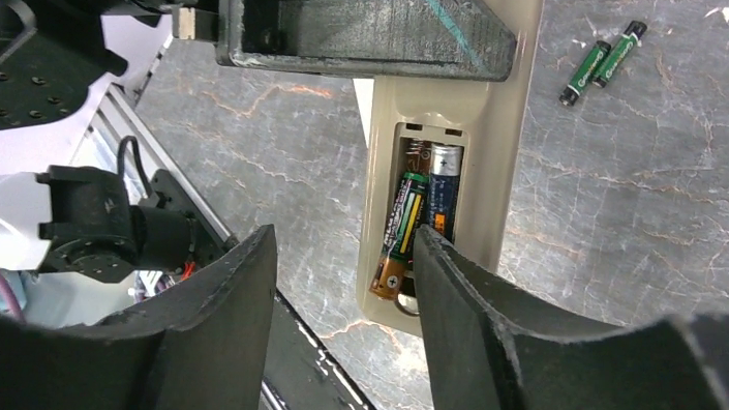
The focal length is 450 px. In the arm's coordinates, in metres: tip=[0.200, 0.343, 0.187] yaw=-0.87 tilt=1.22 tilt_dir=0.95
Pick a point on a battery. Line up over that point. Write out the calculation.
Battery: at (579, 82)
Where the gripper would land: (363, 236)
Gap right in the image: about 0.064 m
Gap up in the image: about 0.108 m
Image right, in the arm's axes = (cos(yaw), sin(yaw)) = (cos(-0.87), sin(-0.87)) = (0.645, -0.764)
Image up, in the arm's axes = (-sin(yaw), cos(yaw)) = (0.764, 0.645)
Move = gap right * image right + gap up * image up = 0.064 * (0.645, -0.764) + 0.108 * (0.764, 0.645) = (0.124, 0.021) m
Target = tip + move = (0.200, 0.343) + (0.124, 0.021) = (0.324, 0.364) m
Distance to move = sqrt(0.124^2 + 0.021^2) = 0.126 m
Lined up to begin with (within 0.02 m)? 0.126 >= 0.02, so no
